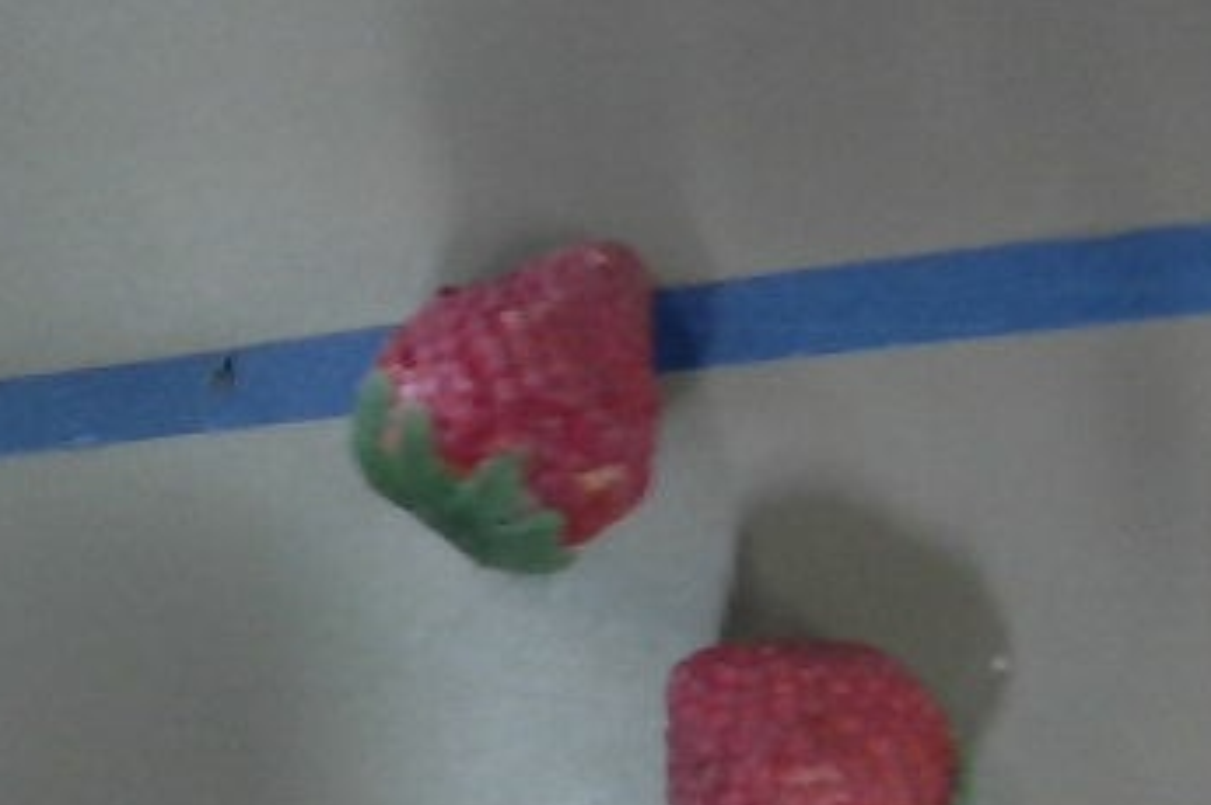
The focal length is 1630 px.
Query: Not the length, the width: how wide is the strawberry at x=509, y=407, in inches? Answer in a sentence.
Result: To fit around the strawberry at x=509, y=407, the fingers should spread 1.3 inches.
